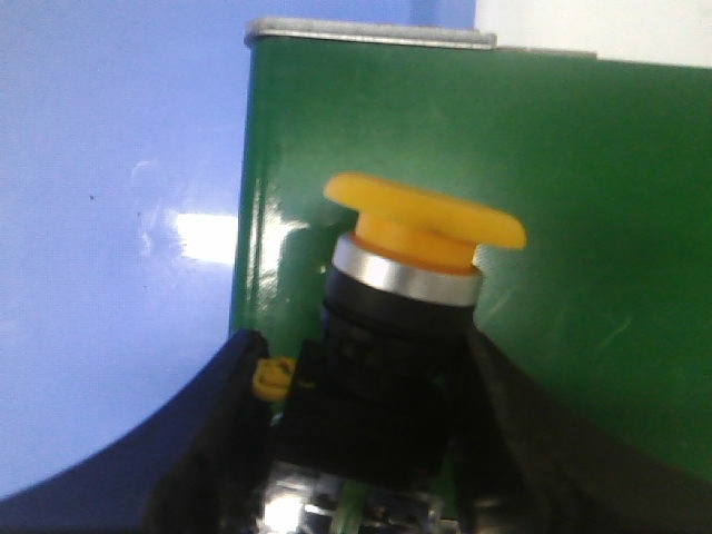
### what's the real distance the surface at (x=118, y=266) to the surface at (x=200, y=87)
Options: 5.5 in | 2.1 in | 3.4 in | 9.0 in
3.4 in

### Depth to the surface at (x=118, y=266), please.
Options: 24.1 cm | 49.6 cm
24.1 cm

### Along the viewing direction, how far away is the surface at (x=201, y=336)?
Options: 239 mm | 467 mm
239 mm

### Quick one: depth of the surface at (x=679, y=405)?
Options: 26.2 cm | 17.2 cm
17.2 cm

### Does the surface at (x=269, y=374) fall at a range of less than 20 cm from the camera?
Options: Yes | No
Yes

